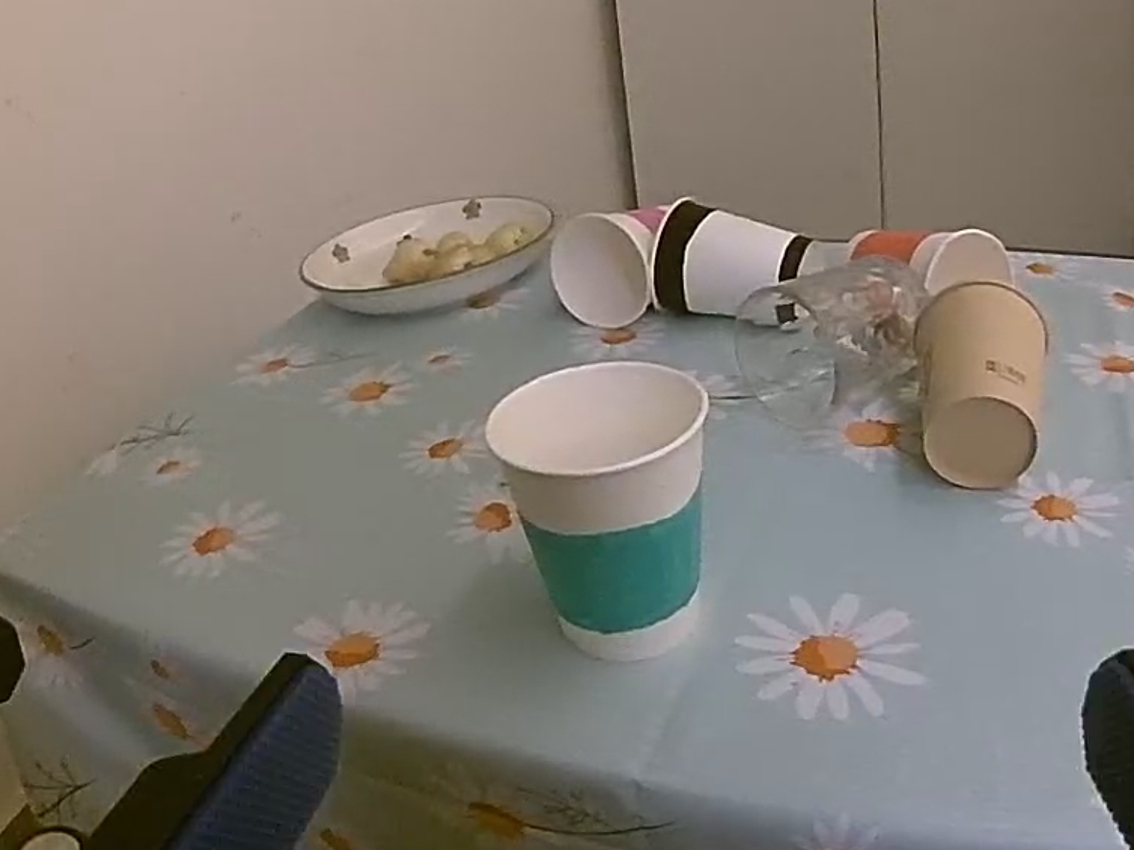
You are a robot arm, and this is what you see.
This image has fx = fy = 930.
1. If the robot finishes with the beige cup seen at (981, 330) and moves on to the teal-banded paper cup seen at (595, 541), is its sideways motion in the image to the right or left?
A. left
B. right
A. left
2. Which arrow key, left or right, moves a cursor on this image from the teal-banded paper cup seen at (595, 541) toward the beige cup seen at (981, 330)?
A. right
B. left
A. right
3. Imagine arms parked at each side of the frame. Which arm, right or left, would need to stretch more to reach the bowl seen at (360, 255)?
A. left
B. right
B. right
